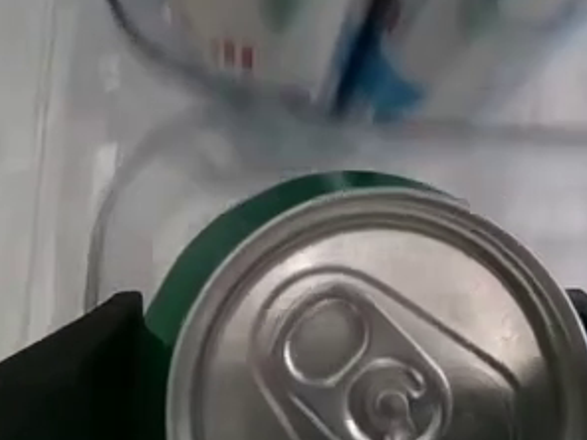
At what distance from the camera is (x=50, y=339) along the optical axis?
86 millimetres

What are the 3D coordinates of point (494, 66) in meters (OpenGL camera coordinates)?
(0.052, 0.040, -0.166)

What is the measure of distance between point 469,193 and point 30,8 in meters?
0.192

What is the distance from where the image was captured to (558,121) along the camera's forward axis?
0.272 m

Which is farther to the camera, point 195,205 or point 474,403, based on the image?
point 195,205

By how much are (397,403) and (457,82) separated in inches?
4.33

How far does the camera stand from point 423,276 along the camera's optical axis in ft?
0.310

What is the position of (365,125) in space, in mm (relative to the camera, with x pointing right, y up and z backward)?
(29, 38, -262)

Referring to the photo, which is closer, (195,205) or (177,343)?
(177,343)

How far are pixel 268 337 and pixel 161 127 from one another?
17.6cm

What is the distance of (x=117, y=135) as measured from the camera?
0.250m

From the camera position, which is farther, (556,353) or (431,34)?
(431,34)

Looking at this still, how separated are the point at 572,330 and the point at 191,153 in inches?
7.23

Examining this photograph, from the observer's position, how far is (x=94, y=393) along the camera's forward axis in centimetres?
8.2

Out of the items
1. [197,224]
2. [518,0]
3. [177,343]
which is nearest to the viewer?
[177,343]

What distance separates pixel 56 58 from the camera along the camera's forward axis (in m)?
0.254

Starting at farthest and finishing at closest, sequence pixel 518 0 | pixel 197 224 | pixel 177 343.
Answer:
pixel 197 224
pixel 518 0
pixel 177 343

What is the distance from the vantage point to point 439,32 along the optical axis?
0.156m

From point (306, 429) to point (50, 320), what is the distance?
0.552 feet

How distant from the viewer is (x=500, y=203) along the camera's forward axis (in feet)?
0.855

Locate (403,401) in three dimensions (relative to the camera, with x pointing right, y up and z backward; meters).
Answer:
(0.016, -0.026, -0.092)

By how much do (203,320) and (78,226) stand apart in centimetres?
16.6

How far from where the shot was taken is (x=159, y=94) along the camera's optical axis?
255 millimetres
